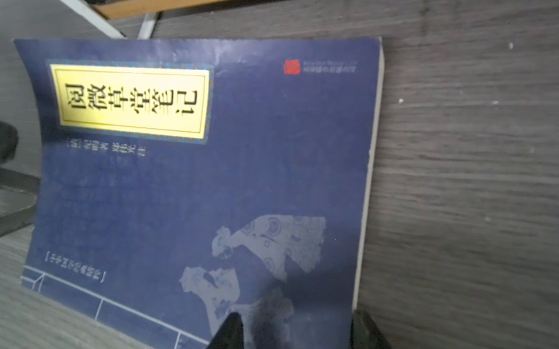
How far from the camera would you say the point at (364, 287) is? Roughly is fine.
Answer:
0.10 meters
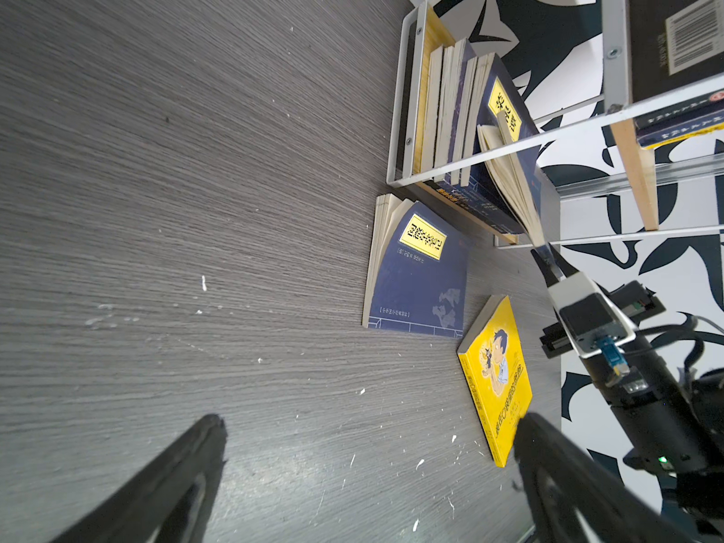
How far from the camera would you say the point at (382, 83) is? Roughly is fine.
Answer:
0.33 meters
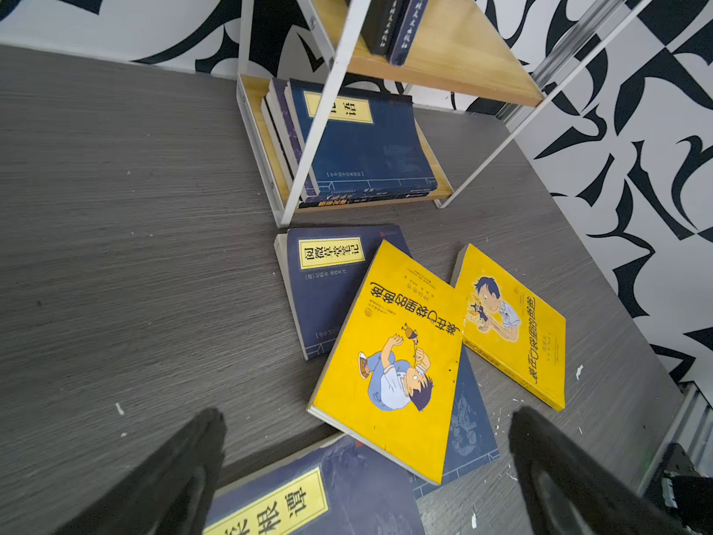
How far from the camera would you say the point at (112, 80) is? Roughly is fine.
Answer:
0.35 meters
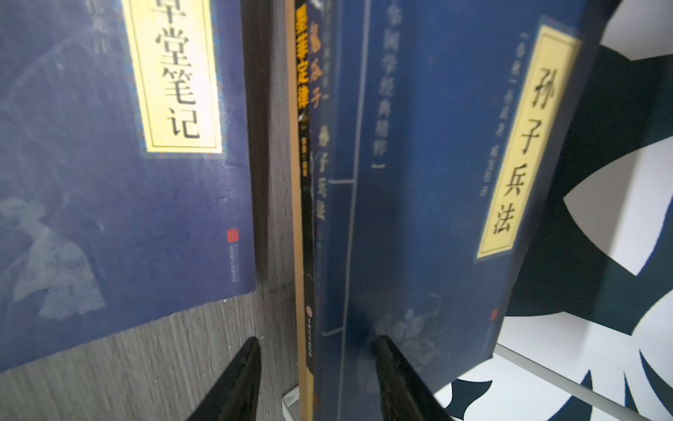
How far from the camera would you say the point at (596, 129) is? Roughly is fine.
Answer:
0.22 meters
